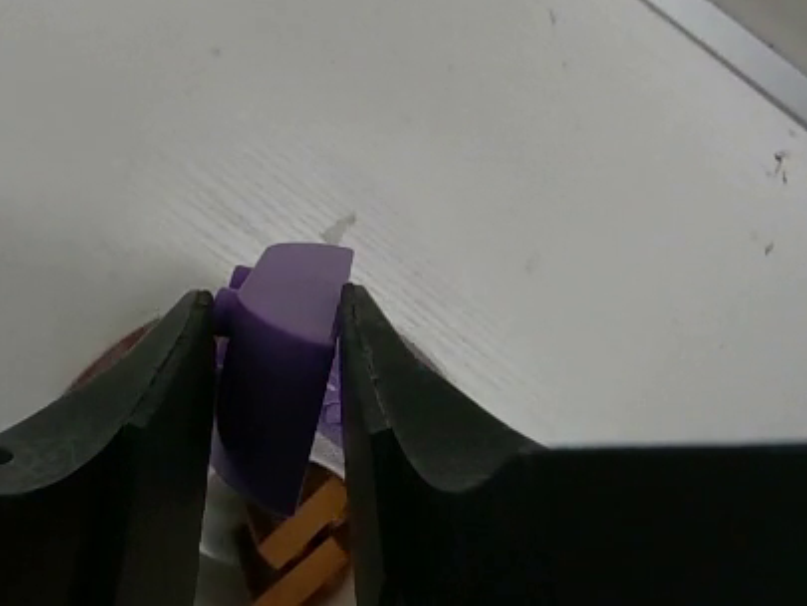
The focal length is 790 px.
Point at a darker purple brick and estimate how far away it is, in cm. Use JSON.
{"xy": [273, 389], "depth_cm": 13.4}
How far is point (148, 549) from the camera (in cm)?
8.1
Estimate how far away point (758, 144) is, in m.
0.38
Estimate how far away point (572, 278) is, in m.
0.35
